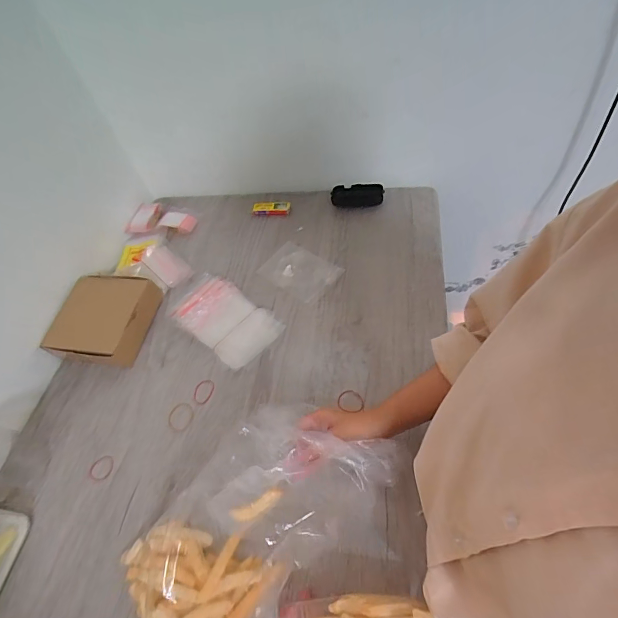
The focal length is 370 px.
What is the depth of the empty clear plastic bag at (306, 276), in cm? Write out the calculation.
Edge pixels: (270, 256), (328, 288)
Actual size ~ 12.9 cm
Size in the image = sqrt((328 - 270)**2 + (288 - 256)**2) = 66 px
Depth = focal length * actual size / size in the image = 370 * 12.9 / 66 = 72.3 cm
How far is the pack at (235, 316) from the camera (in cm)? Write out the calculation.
Edge pixels: (188, 288), (263, 350)
Actual size ~ 17.6 cm
Size in the image = sqrt((263 - 188)**2 + (350 - 288)**2) = 97 px
Depth = focal length * actual size / size in the image = 370 * 17.6 / 97 = 67.1 cm
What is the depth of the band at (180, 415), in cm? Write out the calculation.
Edge pixels: (181, 402), (181, 431)
Actual size ~ 4.5 cm
Size in the image = 431 - 402 = 29 px
Depth = focal length * actual size / size in the image = 370 * 4.5 / 29 = 57.4 cm
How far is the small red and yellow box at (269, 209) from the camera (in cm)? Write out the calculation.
Edge pixels: (252, 208), (290, 208)
Actual size ~ 8.5 cm
Size in the image = 290 - 252 = 38 px
Depth = focal length * actual size / size in the image = 370 * 8.5 / 38 = 82.8 cm
